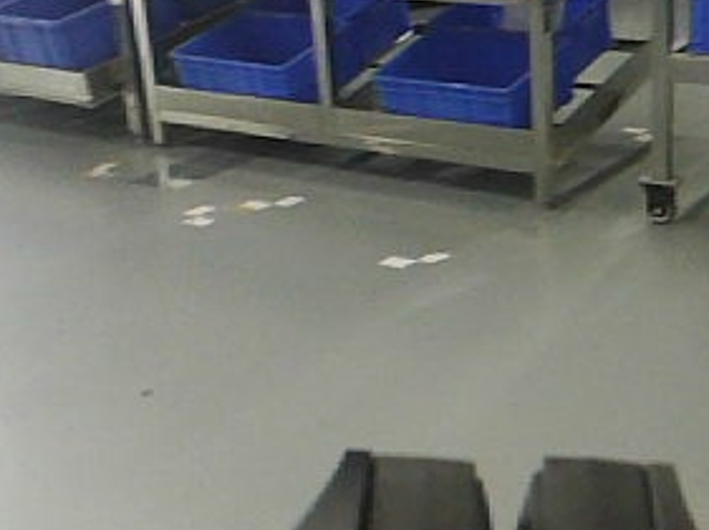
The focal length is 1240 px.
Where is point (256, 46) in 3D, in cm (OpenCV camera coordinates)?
(-26.9, -60.0, 347.8)

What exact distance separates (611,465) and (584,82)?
312.3 cm

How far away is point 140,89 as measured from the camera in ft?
11.260

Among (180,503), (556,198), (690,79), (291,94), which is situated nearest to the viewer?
(180,503)

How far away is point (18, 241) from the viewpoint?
283.4 centimetres

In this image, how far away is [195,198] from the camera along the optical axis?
301.7cm

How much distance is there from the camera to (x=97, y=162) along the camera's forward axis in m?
3.345

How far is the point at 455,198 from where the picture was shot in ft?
9.414

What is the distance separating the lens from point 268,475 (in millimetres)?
1834

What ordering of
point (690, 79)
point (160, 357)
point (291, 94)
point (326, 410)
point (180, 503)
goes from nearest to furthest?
point (180, 503) < point (326, 410) < point (160, 357) < point (690, 79) < point (291, 94)

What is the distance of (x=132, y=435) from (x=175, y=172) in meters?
1.316

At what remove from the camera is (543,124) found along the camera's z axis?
8.825ft

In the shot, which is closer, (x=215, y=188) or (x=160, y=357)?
(x=160, y=357)

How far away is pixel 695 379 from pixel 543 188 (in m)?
0.854

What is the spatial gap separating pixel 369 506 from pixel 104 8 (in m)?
3.456

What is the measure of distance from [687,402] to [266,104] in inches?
61.40

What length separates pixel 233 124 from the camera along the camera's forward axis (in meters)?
3.239

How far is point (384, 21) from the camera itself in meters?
3.399

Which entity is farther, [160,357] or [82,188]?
[82,188]

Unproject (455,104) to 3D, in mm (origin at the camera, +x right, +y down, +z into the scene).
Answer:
(227, -362, 2816)

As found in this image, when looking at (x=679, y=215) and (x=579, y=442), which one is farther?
(x=679, y=215)

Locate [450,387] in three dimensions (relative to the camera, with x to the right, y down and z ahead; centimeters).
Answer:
(15.5, 20.0, 203.3)

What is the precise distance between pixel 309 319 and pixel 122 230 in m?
0.701
